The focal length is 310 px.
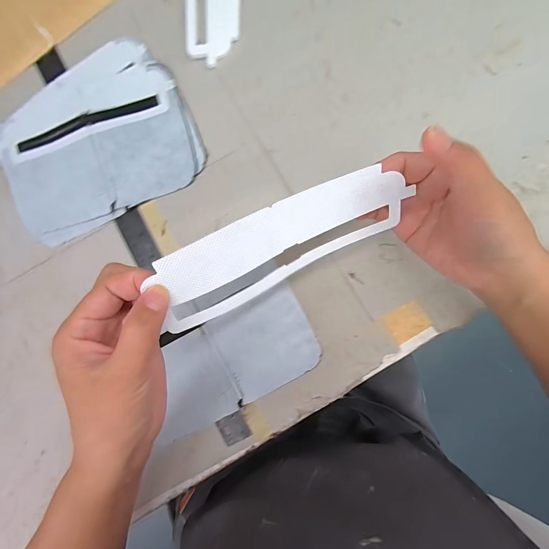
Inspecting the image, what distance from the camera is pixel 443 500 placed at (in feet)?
0.69

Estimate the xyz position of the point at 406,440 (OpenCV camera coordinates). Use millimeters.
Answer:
(119, 150, 281)

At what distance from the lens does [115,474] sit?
7.07 inches

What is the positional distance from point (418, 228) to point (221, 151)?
0.649ft

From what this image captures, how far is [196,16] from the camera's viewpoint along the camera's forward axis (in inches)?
12.03

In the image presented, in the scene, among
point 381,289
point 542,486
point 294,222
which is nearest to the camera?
point 294,222

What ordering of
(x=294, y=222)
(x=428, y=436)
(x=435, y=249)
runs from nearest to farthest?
(x=294, y=222) < (x=435, y=249) < (x=428, y=436)

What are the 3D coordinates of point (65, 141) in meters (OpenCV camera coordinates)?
(-0.214, -0.135, 0.311)

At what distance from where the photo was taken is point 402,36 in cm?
29.9

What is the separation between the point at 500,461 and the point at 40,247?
0.74 meters

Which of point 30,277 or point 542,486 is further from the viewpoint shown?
point 542,486

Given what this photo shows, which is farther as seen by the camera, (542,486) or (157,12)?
(542,486)

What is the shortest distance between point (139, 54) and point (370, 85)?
0.23 m

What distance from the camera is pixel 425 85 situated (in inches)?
11.56

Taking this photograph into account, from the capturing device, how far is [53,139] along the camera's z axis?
31.4cm

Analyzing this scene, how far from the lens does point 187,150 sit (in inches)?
12.16

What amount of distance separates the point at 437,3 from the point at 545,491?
2.188ft

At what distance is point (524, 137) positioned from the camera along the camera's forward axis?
0.944 feet

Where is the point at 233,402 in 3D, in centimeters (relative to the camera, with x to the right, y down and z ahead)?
(-4.1, 12.6, 30.1)

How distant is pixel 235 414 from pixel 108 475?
139 millimetres

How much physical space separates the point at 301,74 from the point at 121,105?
0.600ft

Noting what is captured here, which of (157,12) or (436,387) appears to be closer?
(157,12)

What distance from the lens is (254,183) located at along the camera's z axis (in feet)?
1.00
